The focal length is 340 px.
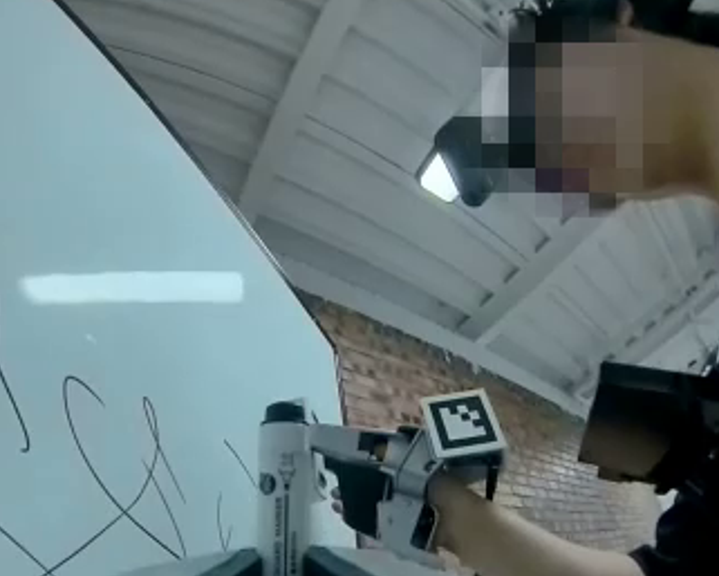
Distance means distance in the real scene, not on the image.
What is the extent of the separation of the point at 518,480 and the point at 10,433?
2.040 metres

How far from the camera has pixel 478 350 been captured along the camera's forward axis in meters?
2.320

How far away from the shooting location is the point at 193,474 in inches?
7.72

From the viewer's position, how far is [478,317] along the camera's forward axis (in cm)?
244.8

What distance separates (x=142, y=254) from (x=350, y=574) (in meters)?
0.287

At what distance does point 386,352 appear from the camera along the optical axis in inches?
66.57

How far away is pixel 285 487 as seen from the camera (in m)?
0.088

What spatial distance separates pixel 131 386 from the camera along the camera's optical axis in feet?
0.595

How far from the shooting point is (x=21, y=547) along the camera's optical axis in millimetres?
68

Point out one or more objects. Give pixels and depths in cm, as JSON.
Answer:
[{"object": "marker", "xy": [285, 565], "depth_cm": 7.6}]

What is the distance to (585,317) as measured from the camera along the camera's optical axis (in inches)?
100.50

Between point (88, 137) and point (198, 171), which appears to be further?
point (198, 171)

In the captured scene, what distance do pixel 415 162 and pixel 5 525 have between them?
6.277 ft

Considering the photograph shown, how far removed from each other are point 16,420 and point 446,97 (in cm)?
186.8

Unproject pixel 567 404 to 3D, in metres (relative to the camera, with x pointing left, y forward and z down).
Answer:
(-1.883, 2.756, 0.905)

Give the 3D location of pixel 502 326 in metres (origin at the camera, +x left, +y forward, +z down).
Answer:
(-0.989, 2.337, 0.225)

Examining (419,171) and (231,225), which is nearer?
(231,225)

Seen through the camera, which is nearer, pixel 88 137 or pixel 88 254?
pixel 88 254
